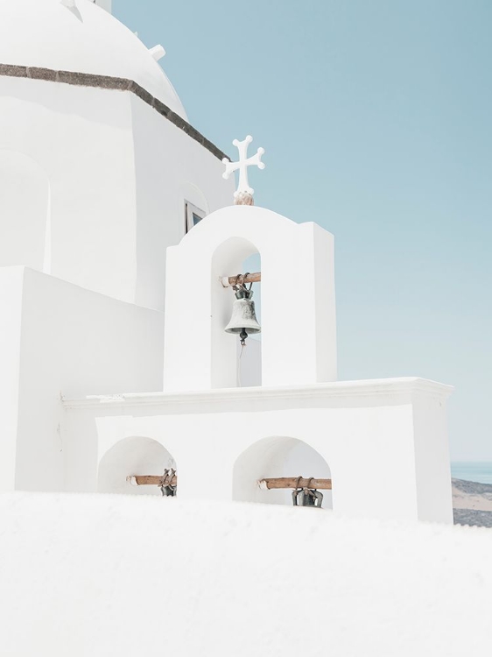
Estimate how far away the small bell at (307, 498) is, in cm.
509.4
